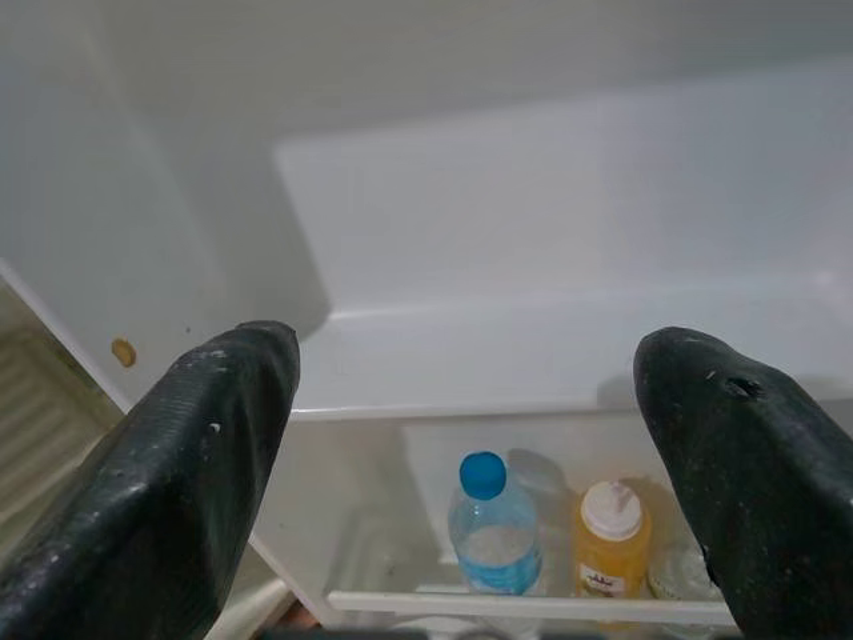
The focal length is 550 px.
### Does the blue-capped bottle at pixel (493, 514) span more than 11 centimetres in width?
no

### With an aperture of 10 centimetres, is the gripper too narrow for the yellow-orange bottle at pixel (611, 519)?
no

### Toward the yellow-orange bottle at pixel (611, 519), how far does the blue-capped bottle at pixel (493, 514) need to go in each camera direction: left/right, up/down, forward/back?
right 8.3 centimetres, then down 0.9 centimetres, then forward 1.3 centimetres

